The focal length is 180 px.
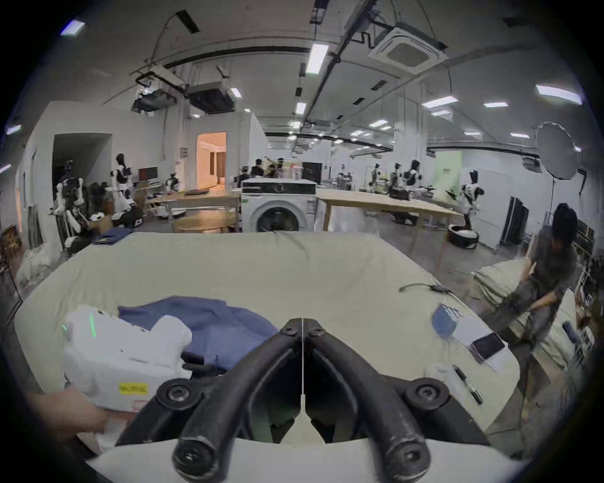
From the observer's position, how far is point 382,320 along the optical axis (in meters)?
0.424

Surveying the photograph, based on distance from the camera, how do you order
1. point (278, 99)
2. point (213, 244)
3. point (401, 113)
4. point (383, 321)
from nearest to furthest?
point (383, 321), point (213, 244), point (401, 113), point (278, 99)

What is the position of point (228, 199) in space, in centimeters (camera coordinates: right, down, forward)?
(-63.3, -36.4, 142.6)

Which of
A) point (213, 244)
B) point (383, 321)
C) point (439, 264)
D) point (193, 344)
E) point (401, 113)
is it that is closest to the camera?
point (193, 344)

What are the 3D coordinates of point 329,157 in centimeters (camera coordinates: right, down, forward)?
(120.8, -370.9, 723.6)

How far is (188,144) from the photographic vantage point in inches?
190.90

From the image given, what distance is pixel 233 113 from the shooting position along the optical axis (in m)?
4.779

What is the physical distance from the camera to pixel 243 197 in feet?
4.266

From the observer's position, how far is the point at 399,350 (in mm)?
328

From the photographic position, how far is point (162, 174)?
4456mm

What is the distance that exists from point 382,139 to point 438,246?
6242mm

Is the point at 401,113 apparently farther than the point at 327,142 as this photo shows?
No

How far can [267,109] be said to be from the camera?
6.401 meters

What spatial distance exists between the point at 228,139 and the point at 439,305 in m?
6.643

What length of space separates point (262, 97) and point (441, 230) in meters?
8.349

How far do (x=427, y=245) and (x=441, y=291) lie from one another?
2.744 metres

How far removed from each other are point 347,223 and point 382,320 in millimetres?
3513

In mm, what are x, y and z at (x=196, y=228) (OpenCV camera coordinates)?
(-980, -122, 1476)

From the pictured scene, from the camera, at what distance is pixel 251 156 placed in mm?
5746

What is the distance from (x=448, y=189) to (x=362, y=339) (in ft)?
15.766

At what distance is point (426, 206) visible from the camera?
1.704 meters

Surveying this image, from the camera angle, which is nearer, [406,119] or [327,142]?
[406,119]

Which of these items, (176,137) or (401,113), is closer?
(176,137)
